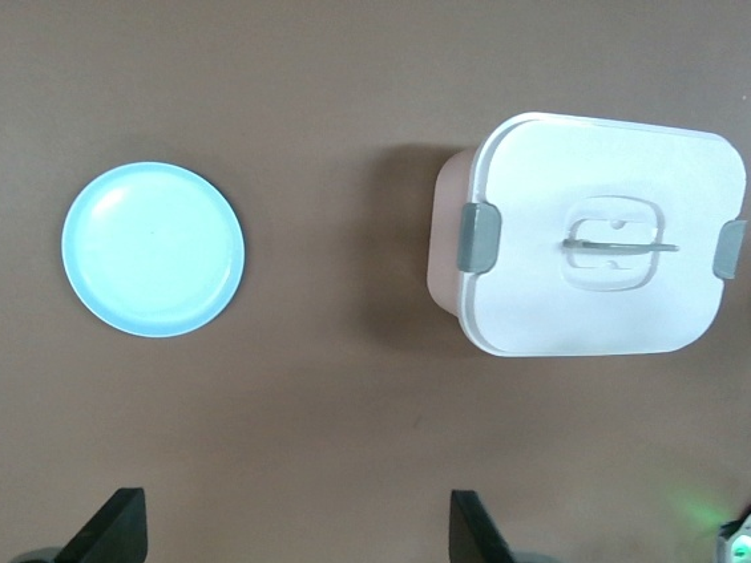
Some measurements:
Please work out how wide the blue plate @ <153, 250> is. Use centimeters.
18.8 centimeters
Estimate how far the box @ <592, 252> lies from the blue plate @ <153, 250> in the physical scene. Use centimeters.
46.0 centimeters
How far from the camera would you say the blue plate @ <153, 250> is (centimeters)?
55.9 centimeters
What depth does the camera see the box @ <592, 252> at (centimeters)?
52.2 centimeters
